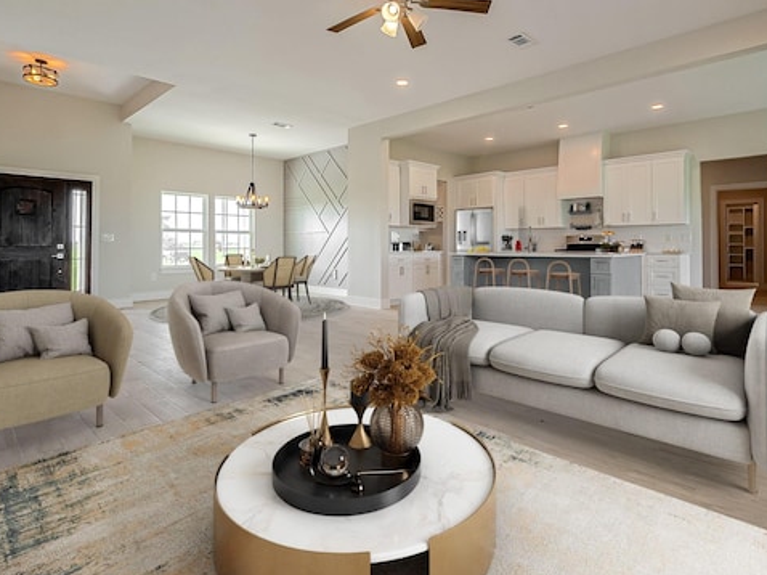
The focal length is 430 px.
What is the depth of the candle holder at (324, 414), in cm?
153.5
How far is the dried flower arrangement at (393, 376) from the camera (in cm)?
152.0
